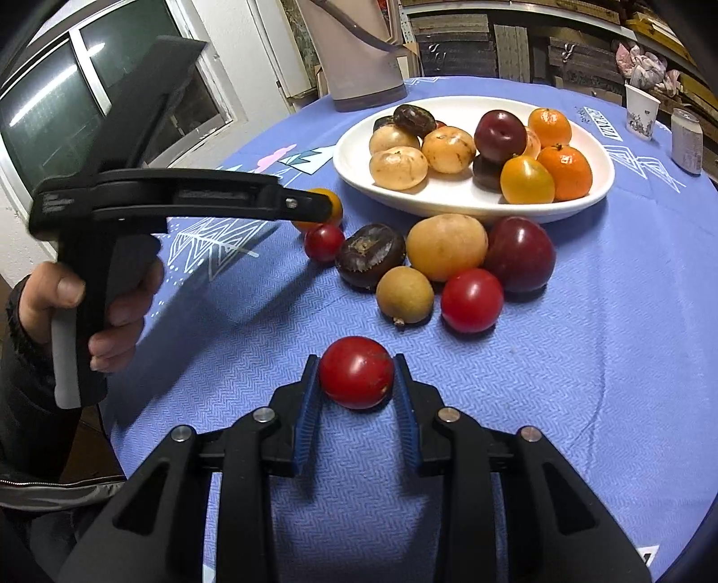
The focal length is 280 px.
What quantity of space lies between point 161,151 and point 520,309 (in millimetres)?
1509

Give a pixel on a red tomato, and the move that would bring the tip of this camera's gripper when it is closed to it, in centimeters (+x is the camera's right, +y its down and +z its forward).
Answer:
(357, 372), offset (0.0, -0.7, -2.6)

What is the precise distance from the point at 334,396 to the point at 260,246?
0.164 meters

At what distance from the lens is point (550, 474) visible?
1.87 inches

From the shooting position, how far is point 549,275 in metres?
0.115

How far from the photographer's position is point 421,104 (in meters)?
0.276

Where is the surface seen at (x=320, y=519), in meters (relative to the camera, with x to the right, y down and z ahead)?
(-0.015, 0.098, 0.090)

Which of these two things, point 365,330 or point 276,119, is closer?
point 365,330

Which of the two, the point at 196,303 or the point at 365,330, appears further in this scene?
the point at 196,303

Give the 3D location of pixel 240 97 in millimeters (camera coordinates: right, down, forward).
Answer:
(-602, -1038, 1084)

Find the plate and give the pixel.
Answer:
[449,209]

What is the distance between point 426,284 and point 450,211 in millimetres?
45

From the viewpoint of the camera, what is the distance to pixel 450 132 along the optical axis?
180 millimetres

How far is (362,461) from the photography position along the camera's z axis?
0.342ft

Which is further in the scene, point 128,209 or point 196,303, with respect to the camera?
point 196,303

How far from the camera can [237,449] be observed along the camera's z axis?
62 millimetres

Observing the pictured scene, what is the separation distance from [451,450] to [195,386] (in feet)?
0.522

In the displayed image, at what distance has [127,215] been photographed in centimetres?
7.4

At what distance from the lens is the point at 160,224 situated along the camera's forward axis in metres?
0.098
